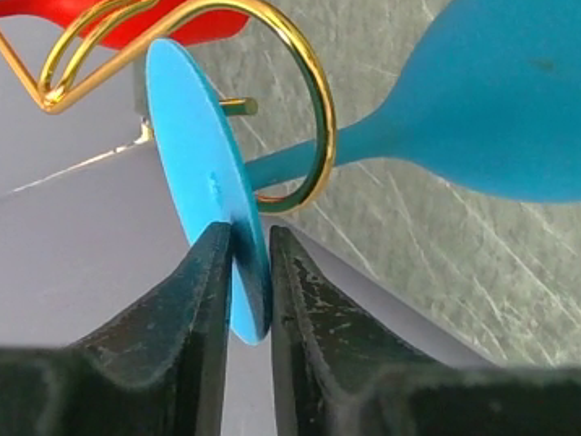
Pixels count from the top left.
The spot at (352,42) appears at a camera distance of 48 centimeters.
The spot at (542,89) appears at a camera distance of 15 centimeters.
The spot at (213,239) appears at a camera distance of 13 centimeters.
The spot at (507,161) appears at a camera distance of 15 centimeters.
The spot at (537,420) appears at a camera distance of 3 centimeters.
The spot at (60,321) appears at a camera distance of 54 centimeters.
